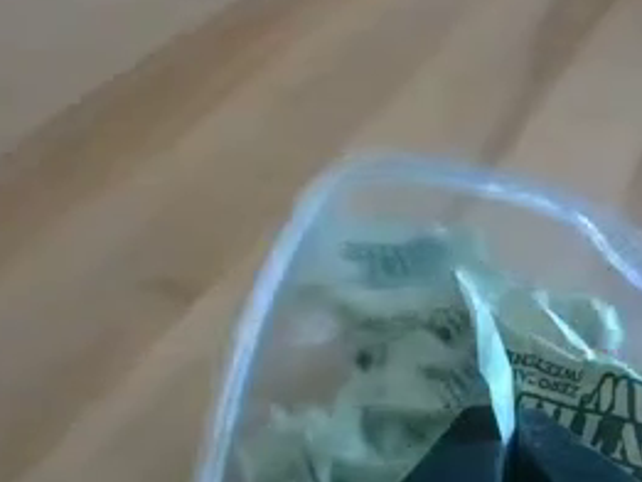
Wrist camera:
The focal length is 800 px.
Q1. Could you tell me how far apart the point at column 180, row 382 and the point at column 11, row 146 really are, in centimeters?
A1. 9.8

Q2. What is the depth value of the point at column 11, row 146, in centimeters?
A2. 25.6

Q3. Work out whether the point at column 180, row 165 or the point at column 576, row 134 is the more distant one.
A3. point at column 576, row 134

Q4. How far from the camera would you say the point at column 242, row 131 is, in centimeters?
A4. 27.6

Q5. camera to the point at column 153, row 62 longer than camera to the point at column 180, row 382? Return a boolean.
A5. True

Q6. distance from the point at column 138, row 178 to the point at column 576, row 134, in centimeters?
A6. 16.3

